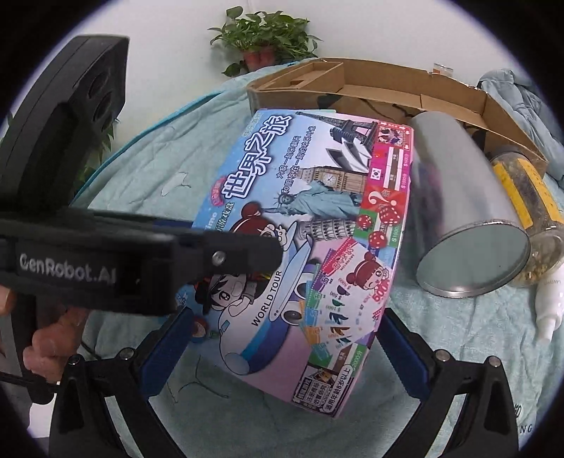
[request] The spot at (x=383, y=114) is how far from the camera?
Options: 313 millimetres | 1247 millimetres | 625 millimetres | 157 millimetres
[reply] 157 millimetres
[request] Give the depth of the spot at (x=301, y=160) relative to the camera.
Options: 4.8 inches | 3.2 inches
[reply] 4.8 inches
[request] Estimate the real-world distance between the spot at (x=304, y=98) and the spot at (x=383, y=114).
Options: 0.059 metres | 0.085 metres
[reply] 0.085 metres
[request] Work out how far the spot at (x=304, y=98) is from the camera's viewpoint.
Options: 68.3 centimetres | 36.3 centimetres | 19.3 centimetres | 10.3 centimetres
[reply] 19.3 centimetres
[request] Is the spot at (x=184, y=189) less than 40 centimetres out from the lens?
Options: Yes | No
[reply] Yes
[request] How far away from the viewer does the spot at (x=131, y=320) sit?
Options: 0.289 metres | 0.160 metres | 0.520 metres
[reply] 0.160 metres
